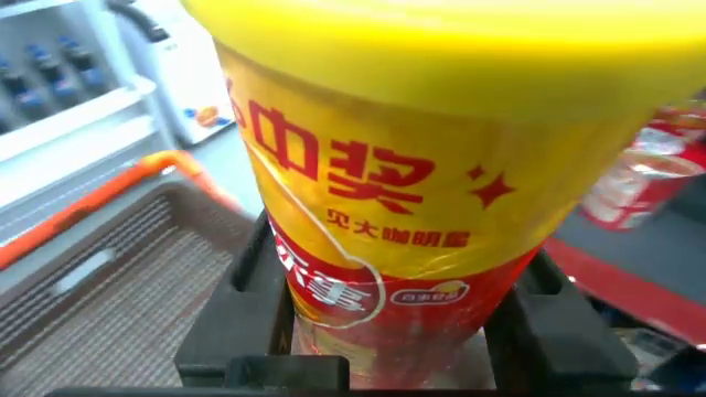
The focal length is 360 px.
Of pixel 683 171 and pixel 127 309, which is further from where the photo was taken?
pixel 127 309

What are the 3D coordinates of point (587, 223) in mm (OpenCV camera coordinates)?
(288, 22, 450)

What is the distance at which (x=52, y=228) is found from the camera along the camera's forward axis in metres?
0.486

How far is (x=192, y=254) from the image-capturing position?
54.0 cm

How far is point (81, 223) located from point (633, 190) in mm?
669

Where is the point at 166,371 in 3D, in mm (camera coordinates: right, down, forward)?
(-224, 201, 447)

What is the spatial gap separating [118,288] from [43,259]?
3.62 inches

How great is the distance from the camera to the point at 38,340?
0.462 m

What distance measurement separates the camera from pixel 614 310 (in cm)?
42.4

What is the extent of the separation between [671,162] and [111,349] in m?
0.679

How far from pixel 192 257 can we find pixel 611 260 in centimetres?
54.2

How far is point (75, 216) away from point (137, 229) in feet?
0.251

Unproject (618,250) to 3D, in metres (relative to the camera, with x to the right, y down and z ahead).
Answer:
(0.313, 0.054, 0.433)

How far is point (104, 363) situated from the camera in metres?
0.453

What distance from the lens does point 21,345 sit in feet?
1.484

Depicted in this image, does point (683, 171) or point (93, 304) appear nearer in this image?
point (683, 171)

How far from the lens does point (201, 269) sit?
20.74 inches

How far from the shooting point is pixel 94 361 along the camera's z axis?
0.453 metres

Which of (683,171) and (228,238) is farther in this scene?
(228,238)

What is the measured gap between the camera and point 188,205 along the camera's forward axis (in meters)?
0.529

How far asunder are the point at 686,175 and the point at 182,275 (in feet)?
2.004
